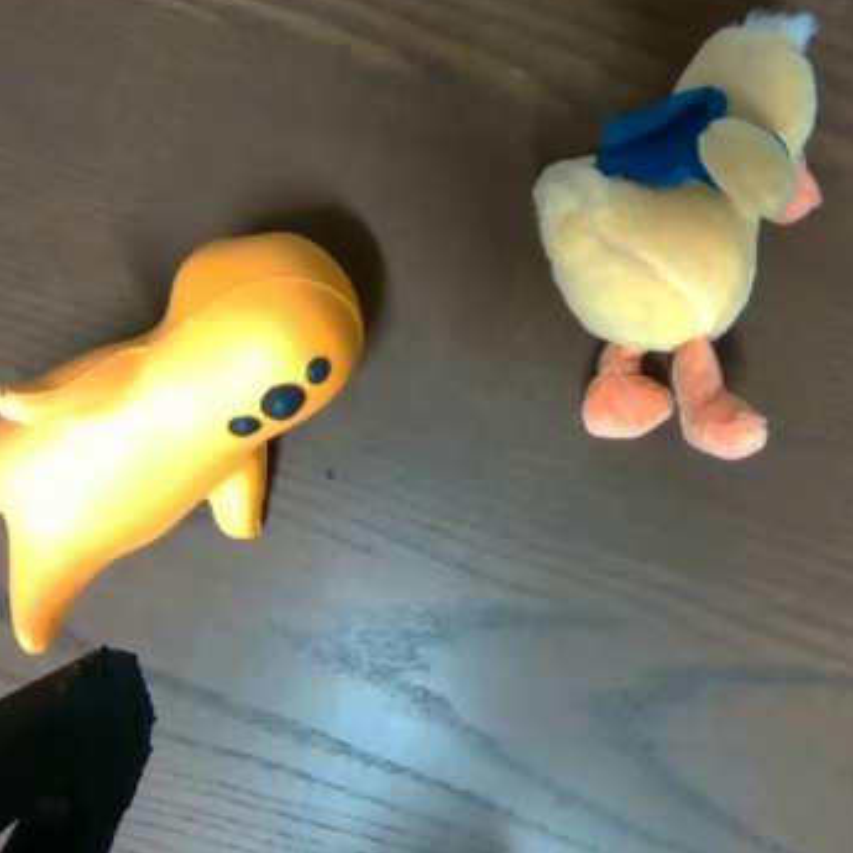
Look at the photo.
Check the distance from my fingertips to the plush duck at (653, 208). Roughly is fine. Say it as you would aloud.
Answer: one hundred eighty millimetres
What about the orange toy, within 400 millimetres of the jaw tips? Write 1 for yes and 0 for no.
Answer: 1
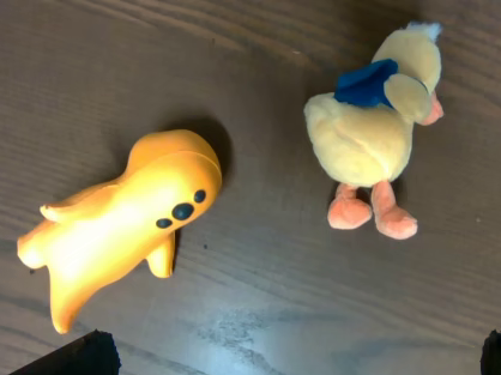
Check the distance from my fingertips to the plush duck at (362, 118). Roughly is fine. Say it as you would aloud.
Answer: one hundred eighty millimetres
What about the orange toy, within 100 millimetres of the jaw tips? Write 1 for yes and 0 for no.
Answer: 0
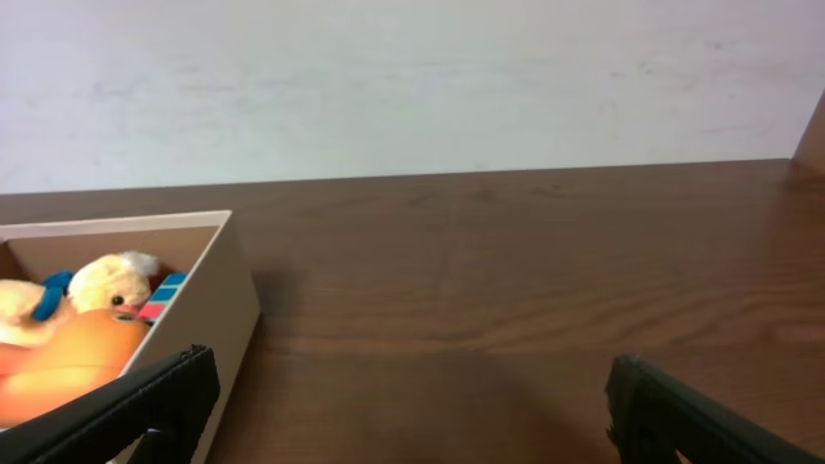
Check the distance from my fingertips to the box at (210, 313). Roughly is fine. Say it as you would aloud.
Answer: two hundred twenty-one millimetres
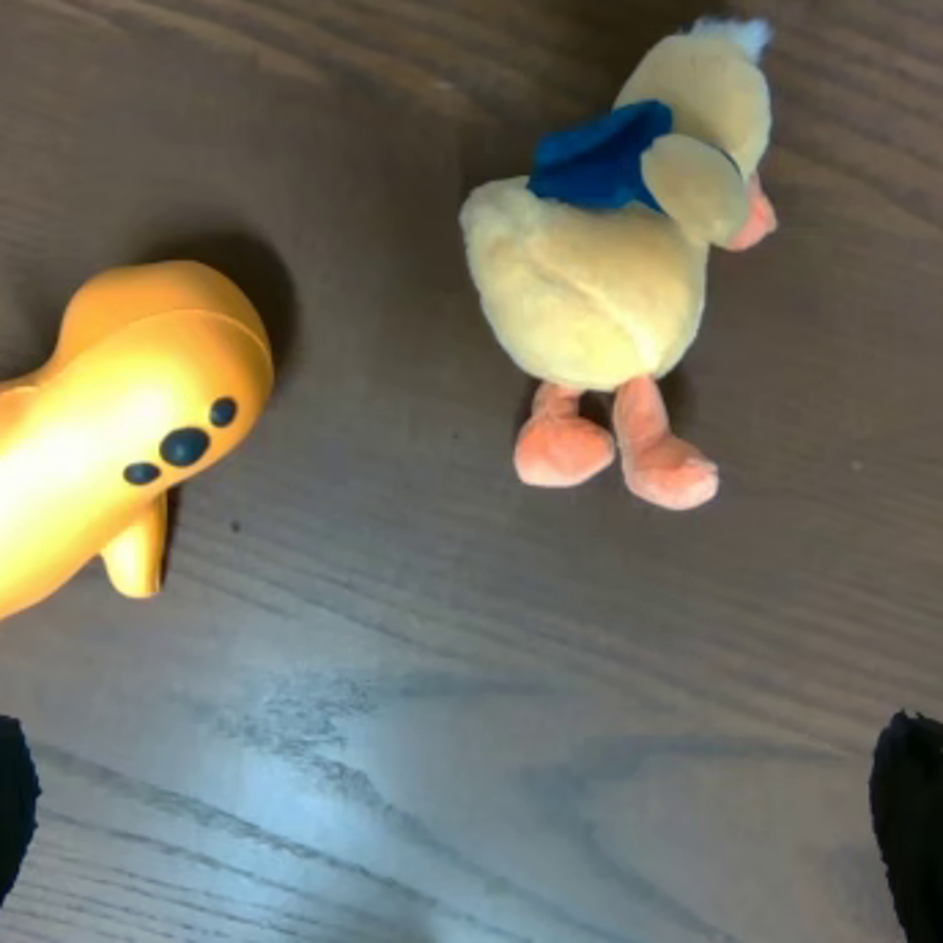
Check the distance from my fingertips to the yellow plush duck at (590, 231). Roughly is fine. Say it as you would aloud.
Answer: one hundred eighty-one millimetres
